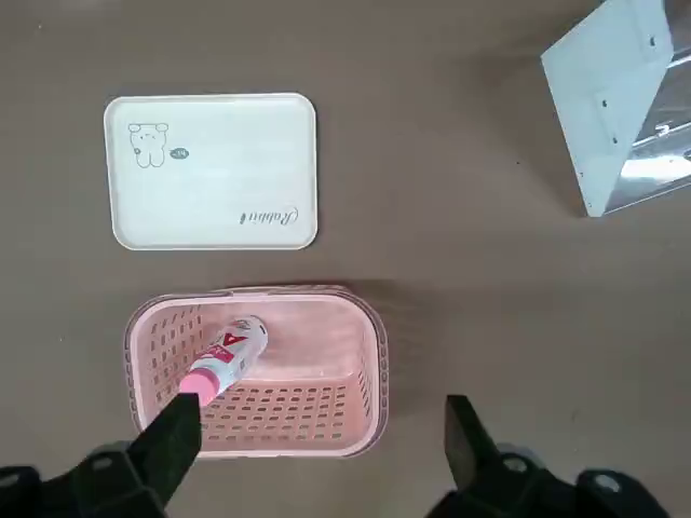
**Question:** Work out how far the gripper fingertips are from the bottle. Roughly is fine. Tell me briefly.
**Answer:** 0.35m.

